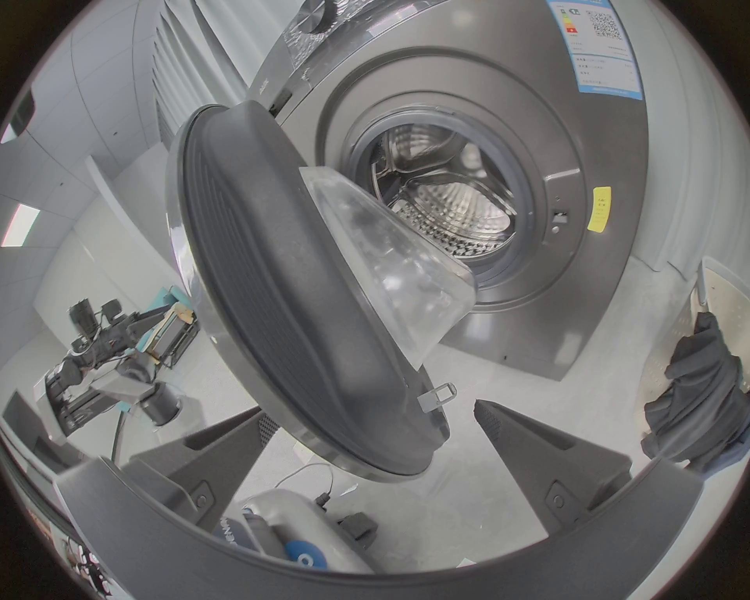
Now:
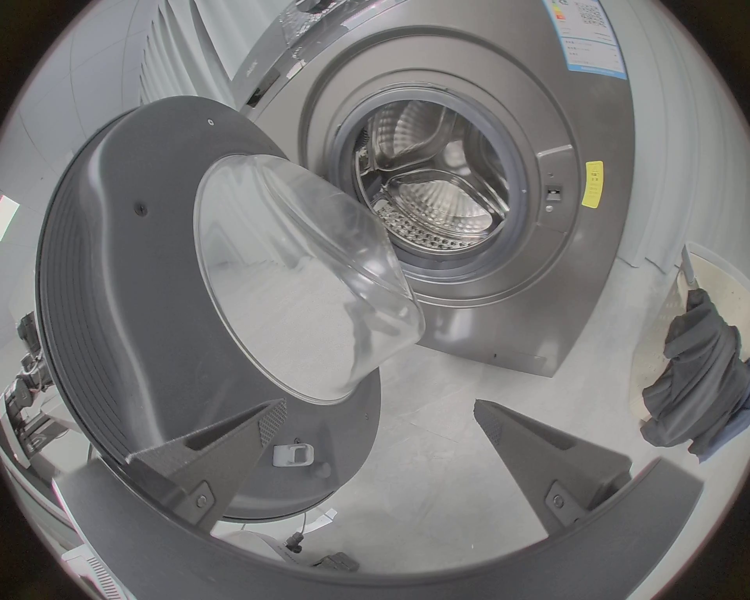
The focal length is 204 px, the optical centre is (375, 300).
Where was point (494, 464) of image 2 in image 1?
[497, 459]
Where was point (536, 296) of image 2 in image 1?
[543, 307]
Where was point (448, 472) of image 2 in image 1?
[454, 462]
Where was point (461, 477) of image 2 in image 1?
[466, 468]
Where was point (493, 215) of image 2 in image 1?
[511, 217]
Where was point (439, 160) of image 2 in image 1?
[456, 162]
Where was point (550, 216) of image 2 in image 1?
[556, 236]
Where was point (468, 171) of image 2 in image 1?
[484, 174]
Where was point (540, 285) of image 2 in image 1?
[546, 298]
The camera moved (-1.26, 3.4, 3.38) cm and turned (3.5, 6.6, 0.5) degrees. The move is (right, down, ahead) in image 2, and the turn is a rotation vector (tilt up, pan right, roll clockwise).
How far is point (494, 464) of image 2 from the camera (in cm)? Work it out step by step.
Same point in image 1: (497, 459)
Lens distortion: too large to triangulate
Depth by eye ≈ 33.4 cm
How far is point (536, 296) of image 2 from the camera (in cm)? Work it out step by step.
Same point in image 1: (543, 307)
Lens distortion: too large to triangulate
Depth by eye ≈ 27.0 cm
